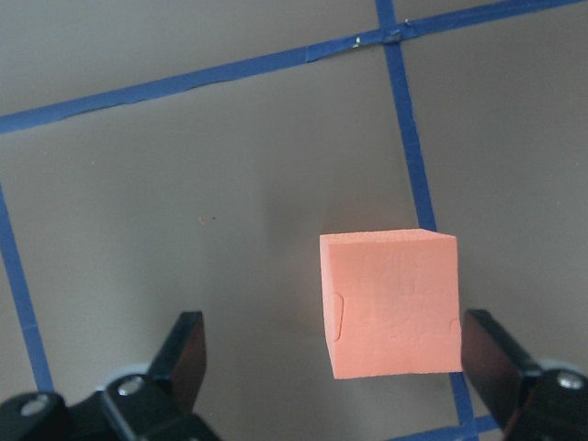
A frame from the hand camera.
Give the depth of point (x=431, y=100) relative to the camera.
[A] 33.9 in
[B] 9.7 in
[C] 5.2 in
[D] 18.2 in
B

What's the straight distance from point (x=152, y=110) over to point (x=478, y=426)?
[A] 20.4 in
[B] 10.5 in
B

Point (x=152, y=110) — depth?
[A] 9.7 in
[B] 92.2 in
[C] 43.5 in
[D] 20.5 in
A

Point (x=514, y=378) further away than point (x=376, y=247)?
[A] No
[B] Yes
A

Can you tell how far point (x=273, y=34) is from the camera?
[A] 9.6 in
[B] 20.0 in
A

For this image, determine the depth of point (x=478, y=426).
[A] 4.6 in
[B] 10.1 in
B

